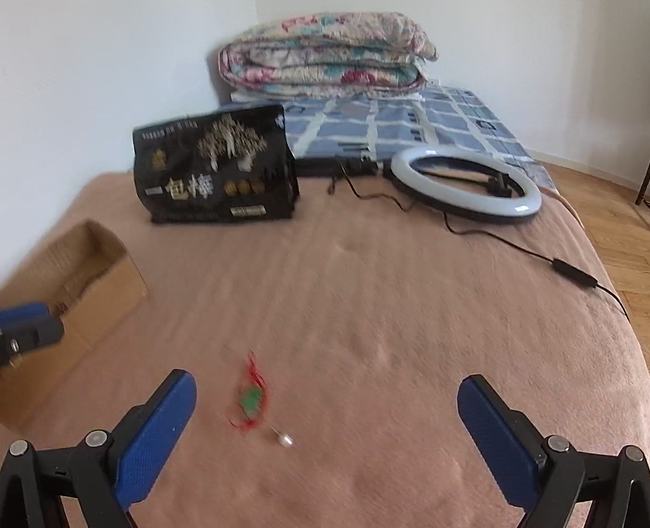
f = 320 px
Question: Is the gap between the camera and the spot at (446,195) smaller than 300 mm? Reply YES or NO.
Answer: NO

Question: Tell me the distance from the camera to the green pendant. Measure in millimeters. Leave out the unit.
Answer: 235

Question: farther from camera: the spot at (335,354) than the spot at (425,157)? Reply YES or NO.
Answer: NO

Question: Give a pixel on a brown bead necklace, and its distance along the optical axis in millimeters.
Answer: not in this picture

